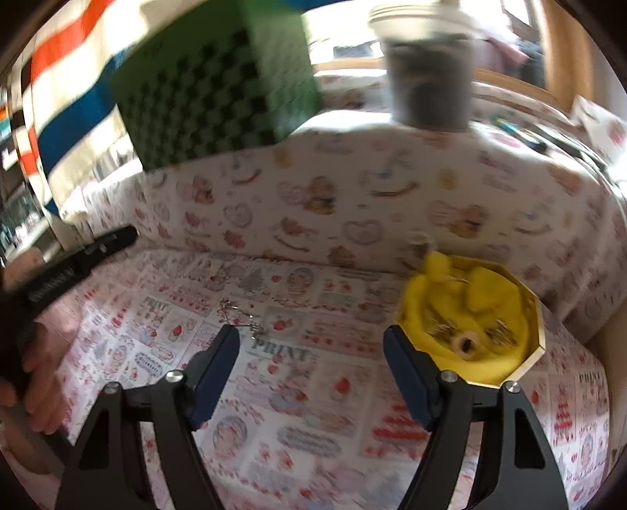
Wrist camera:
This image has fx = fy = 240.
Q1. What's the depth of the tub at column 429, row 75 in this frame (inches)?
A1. It's 4.5 inches away.

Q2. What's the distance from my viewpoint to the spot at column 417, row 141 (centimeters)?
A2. The camera is 14.0 centimeters from the spot at column 417, row 141.

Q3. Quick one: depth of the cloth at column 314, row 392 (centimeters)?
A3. 16.2 centimeters from the camera.

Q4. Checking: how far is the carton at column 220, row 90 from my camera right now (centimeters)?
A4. 12.8 centimeters.

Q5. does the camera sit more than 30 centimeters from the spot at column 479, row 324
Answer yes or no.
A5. no

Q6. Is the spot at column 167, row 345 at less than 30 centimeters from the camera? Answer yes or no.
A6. yes

